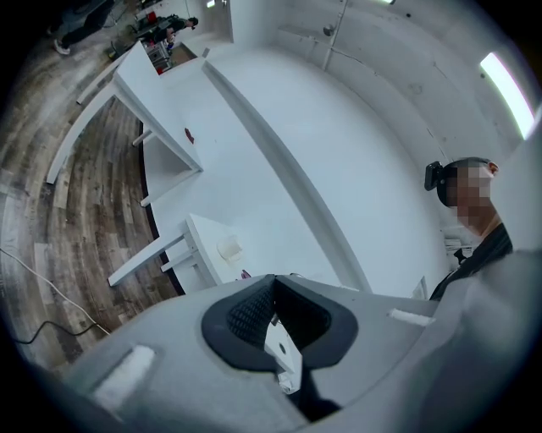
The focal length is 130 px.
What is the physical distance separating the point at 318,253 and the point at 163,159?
5.752 ft

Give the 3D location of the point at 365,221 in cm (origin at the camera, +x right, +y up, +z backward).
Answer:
(76.3, -7.6, -92.5)

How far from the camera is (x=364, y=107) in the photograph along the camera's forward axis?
4.090 feet

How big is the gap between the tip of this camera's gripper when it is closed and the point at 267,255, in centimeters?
90.1

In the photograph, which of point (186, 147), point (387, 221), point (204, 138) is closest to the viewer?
point (186, 147)

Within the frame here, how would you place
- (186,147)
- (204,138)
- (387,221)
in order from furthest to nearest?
(204,138) → (387,221) → (186,147)

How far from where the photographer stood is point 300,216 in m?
1.040

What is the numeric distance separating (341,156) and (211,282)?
4.243 ft

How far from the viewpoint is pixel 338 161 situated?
1.016 meters

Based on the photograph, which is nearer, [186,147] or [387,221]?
[186,147]

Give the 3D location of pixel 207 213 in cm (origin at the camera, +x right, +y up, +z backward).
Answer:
(-53.9, -0.6, -100.0)

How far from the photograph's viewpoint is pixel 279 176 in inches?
43.32

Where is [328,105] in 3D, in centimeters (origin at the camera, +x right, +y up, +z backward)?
(64.8, 126.6, -117.4)

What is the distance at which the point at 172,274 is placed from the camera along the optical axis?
882 millimetres

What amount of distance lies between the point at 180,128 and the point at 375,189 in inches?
72.16

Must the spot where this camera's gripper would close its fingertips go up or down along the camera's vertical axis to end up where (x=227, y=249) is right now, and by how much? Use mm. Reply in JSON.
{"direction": "down", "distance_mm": 103}

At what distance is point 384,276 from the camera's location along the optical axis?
0.835 m

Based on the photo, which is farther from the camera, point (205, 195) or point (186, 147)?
point (205, 195)

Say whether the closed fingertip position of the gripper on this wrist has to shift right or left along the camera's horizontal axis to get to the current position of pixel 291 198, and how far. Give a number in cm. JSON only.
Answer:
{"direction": "right", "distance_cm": 15.1}

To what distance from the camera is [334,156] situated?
1.023 metres

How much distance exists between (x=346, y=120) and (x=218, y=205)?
63.75 inches

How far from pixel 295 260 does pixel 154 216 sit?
1340mm

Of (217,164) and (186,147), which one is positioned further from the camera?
(217,164)

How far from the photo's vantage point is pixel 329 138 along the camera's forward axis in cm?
106.2

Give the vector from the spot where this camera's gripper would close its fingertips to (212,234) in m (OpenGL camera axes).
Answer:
(-0.278, -0.046, -0.435)

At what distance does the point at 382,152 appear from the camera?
3.630 feet

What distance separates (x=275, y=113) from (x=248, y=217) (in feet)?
3.404
